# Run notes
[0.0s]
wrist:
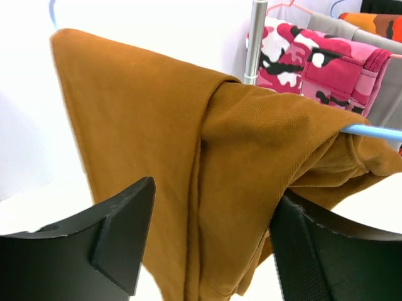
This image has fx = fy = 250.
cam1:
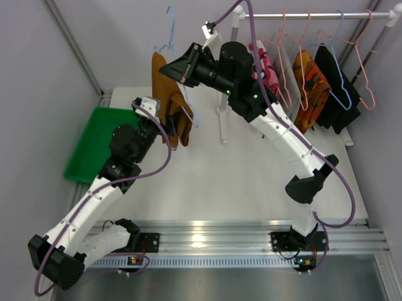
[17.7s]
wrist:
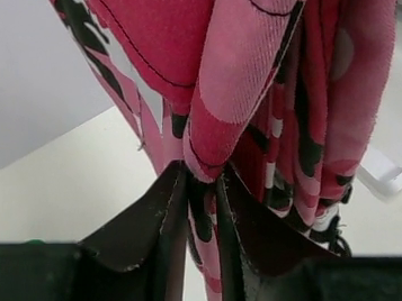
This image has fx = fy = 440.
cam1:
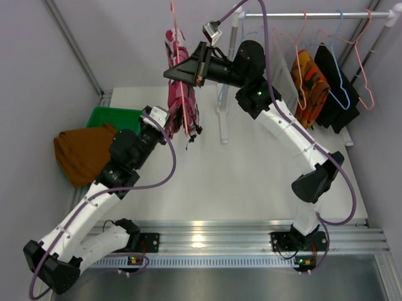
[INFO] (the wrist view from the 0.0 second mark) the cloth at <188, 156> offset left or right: Left by 0.4 in
